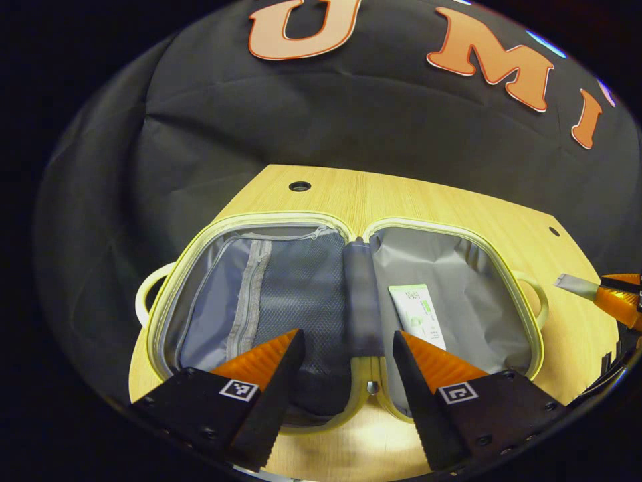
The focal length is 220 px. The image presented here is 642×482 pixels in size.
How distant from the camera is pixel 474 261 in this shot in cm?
29.5

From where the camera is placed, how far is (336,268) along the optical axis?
0.264 m

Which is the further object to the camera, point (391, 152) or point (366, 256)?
point (391, 152)

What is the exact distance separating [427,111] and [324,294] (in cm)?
51.7

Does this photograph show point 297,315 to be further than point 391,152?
No

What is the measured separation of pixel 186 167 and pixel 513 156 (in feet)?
3.295

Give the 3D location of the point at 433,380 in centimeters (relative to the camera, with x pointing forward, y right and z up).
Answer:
(6.9, 4.9, -7.4)

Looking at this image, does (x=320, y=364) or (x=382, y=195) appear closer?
(x=320, y=364)

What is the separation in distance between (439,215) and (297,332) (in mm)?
458

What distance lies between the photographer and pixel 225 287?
256mm

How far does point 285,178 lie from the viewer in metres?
0.580

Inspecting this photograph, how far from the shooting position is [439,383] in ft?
0.214

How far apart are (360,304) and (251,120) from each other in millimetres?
582

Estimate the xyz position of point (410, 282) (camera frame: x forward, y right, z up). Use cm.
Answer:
(29.7, 13.4, -7.1)

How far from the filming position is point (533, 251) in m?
0.353

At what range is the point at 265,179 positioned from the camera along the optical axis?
1.913ft

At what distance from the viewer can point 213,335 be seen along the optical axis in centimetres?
19.6

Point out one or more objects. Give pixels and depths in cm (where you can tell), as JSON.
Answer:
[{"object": "zipped mesh pocket", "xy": [272, 294]}, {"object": "pale yellow suitcase", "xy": [229, 224], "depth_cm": 31.1}]
